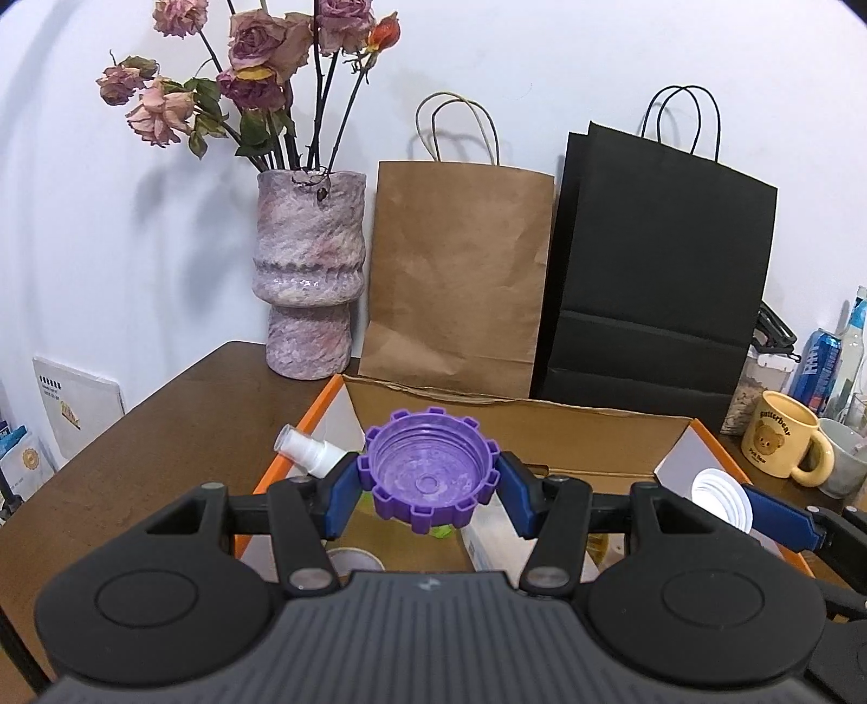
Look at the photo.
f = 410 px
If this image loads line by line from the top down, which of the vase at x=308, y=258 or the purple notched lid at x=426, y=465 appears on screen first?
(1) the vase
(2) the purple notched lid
1

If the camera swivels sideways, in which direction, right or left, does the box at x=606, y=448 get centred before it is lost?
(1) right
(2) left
1

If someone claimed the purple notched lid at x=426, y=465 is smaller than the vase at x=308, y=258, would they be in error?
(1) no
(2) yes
1

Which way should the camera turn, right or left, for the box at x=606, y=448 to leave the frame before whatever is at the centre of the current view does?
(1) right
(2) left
2

